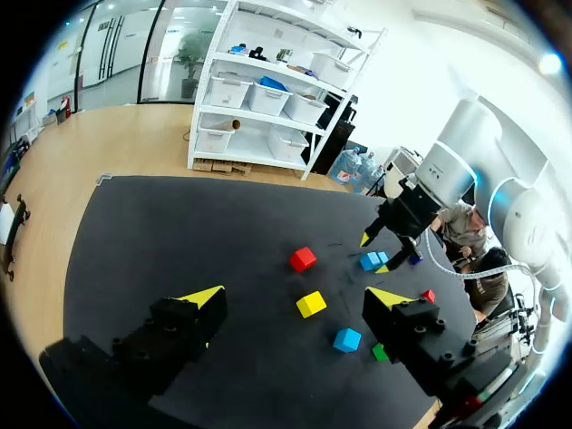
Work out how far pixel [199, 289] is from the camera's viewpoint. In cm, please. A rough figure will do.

The camera sees pixel [199, 289] at a depth of 24 centimeters.

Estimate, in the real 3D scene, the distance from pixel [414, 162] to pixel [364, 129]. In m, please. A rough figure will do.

Pixel [414, 162] and pixel [364, 129] sit about 0.83 meters from each other.

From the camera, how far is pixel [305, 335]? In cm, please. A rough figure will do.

The camera sees pixel [305, 335] at a depth of 25 centimeters.

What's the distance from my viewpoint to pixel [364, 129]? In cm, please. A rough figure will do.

In this image, the depth of pixel [364, 129] is roughly 220 centimeters.

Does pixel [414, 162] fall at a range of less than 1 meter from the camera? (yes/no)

No

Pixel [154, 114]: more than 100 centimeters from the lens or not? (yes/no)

Yes

